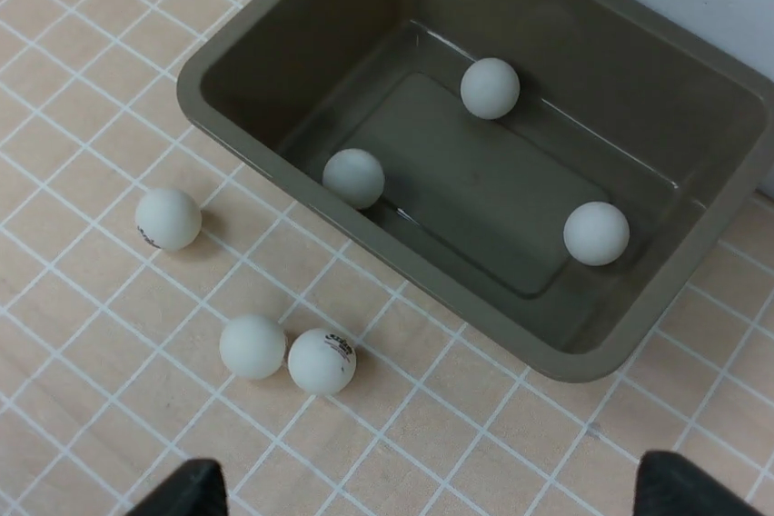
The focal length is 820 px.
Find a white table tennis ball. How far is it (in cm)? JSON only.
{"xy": [595, 225], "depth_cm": 51.3}
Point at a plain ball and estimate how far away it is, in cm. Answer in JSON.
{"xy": [490, 84], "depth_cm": 55.2}
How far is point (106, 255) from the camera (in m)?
0.541
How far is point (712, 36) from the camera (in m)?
0.499
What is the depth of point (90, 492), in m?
0.481
